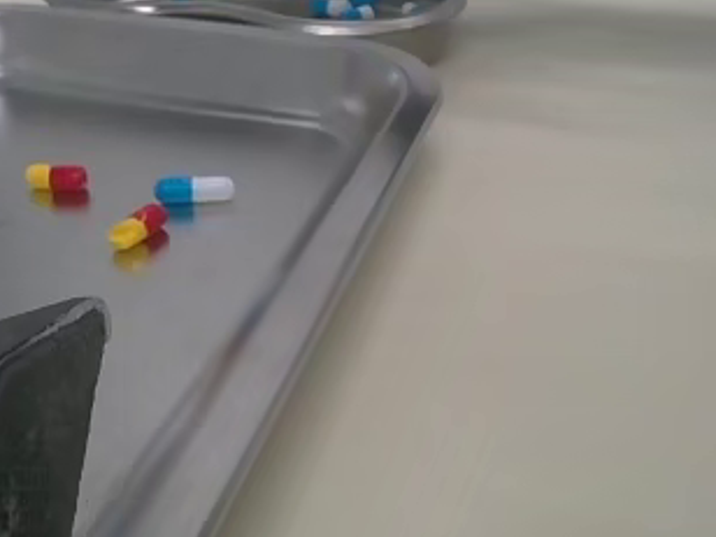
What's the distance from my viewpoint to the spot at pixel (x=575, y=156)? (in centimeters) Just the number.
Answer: 29.2
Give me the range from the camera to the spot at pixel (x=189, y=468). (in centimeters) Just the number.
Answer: 15.5
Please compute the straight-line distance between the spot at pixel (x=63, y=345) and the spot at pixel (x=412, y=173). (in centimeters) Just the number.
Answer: 20.3
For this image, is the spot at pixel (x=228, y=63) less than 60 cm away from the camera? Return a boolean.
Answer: true
